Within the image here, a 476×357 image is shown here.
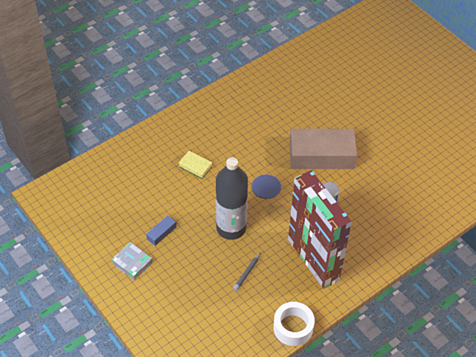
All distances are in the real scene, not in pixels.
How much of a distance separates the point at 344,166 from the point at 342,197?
10.8 cm

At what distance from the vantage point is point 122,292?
246.9 cm

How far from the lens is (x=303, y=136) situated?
272.6cm

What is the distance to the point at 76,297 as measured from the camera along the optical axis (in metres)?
3.50

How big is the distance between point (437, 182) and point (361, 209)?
0.859 ft

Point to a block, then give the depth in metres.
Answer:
(161, 230), 2.554 metres

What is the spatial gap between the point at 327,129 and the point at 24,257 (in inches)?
59.13

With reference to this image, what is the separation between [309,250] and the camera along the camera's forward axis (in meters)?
2.46

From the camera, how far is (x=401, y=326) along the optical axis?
3443 millimetres

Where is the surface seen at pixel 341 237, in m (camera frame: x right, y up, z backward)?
(0.267, -0.152, -2.300)

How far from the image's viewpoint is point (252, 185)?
2.69m

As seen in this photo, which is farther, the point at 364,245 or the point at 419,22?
the point at 419,22

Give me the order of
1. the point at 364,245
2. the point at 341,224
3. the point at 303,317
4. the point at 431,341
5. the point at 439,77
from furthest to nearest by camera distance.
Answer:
the point at 431,341 > the point at 439,77 > the point at 364,245 > the point at 303,317 > the point at 341,224

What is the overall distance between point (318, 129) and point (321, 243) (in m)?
0.50

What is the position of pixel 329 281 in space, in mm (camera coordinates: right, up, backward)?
(254, -285, -2466)

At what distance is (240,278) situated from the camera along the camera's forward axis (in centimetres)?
248.5

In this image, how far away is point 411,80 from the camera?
2.96 m
